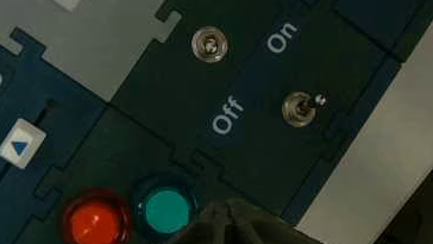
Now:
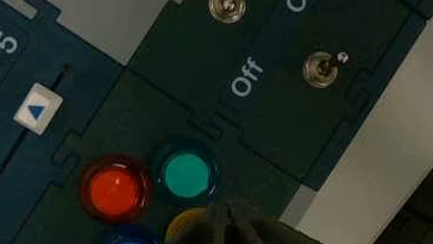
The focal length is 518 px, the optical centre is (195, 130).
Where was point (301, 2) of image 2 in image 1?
[281, 44]
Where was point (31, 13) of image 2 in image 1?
[17, 49]
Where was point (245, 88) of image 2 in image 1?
[226, 126]
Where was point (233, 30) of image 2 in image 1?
[215, 69]
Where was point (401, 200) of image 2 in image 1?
[377, 231]
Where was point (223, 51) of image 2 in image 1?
[204, 90]
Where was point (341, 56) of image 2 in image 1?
[319, 98]
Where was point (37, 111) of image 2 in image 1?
[20, 146]
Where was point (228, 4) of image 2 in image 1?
[211, 45]
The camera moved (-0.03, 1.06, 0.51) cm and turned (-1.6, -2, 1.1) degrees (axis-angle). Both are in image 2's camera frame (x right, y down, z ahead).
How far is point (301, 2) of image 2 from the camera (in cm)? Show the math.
Same point in image 1: (281, 44)
Lens distortion: small
Without the rotation = (281, 44) rotated by (1.6, 2, -1.1) degrees = (298, 27)
Parallax in y = 27 - 2 = 25 px
Pixels from centre = 27 - 130 = -103 px
Depth = (focal length * move down - pixels from centre * move ahead) / parallax = (518 * 1.06 - (-103) * 0.51) / 25 = (549.08 - (-52.53)) / 25 = 601.61 / 25 = 24.1 cm
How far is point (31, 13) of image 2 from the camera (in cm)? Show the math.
Same point in image 1: (17, 49)
Lens distortion: small
Without the rotation = (17, 49) rotated by (1.6, 2, -1.1) degrees = (35, 38)
Parallax in y = 38 - 13 = 25 px
Pixels from centre = 38 - 130 = -92 px
Depth = (focal length * move down - pixels from centre * move ahead) / parallax = (518 * 1.06 - (-92) * 0.51) / 25 = (549.08 - (-46.92)) / 25 = 596 / 25 = 23.8 cm
